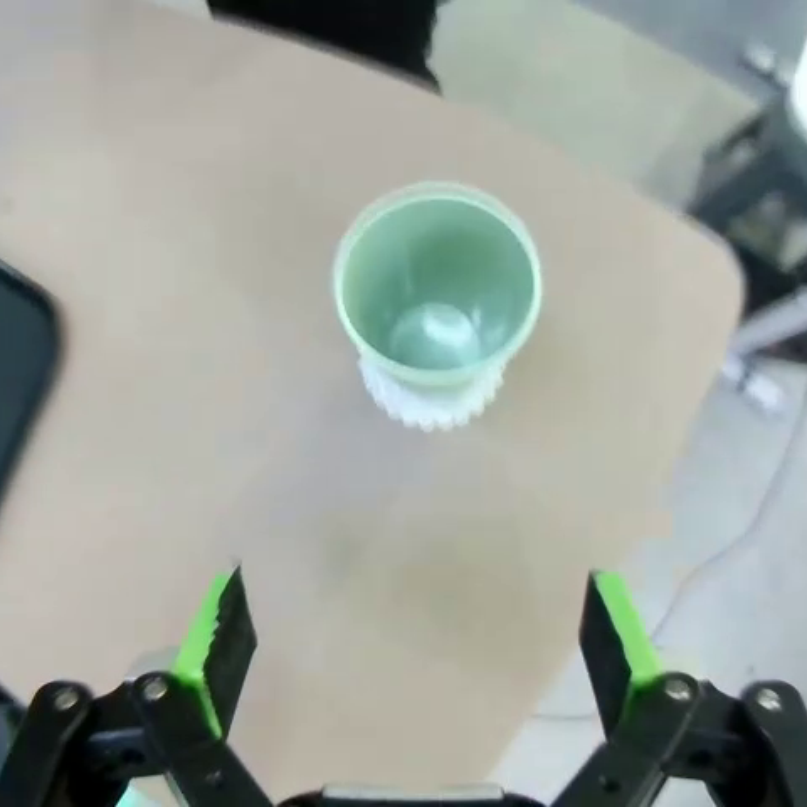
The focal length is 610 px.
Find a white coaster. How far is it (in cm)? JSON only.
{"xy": [427, 411], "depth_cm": 39.0}
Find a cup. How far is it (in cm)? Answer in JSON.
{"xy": [434, 268], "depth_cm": 33.5}
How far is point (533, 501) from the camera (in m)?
0.40
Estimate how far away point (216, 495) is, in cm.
40.5
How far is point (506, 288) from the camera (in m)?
0.30
